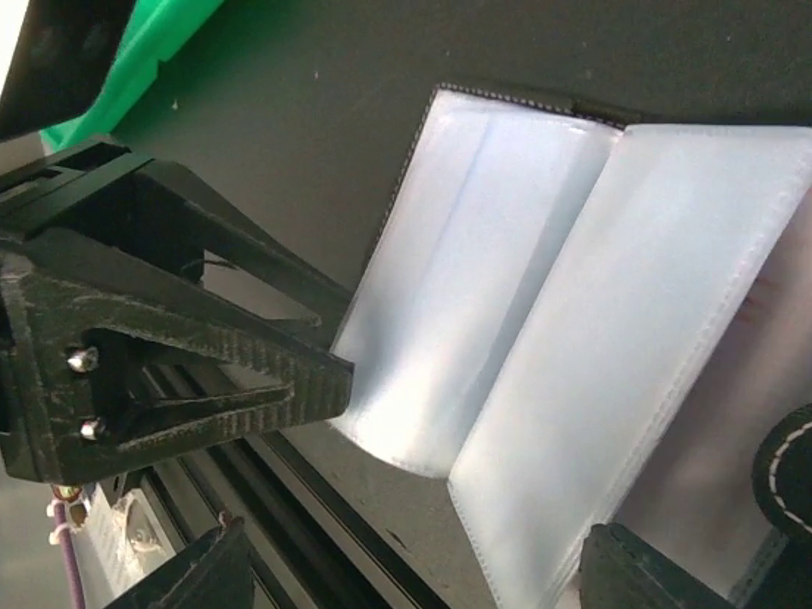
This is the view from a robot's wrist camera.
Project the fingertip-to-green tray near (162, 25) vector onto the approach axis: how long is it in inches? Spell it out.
eleven inches

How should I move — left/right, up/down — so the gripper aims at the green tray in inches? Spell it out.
five inches to the left, four inches up

